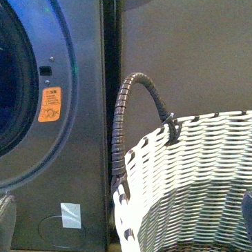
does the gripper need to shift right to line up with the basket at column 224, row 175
Yes
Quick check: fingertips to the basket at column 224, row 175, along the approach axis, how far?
About 27.6 centimetres along the axis.
